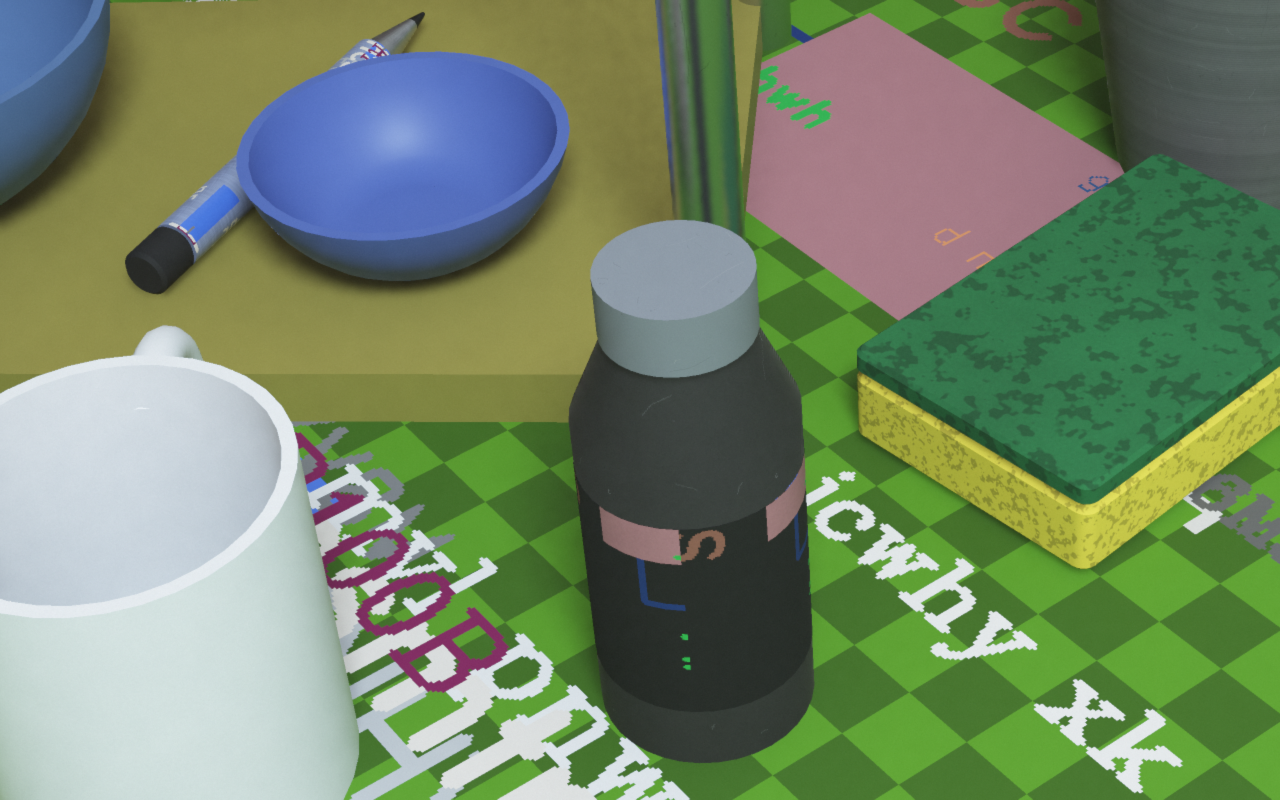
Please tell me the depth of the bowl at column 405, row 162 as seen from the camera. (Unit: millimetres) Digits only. 640
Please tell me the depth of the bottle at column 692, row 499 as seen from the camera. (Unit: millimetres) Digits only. 458
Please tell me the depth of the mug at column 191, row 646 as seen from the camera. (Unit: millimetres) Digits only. 448
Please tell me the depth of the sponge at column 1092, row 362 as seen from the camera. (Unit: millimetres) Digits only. 551
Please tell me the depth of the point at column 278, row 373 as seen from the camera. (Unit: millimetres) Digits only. 587
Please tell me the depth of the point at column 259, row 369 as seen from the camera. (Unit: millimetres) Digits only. 589
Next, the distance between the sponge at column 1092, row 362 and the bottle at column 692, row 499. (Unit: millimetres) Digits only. 132
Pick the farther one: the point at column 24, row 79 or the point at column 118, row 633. point at column 24, row 79
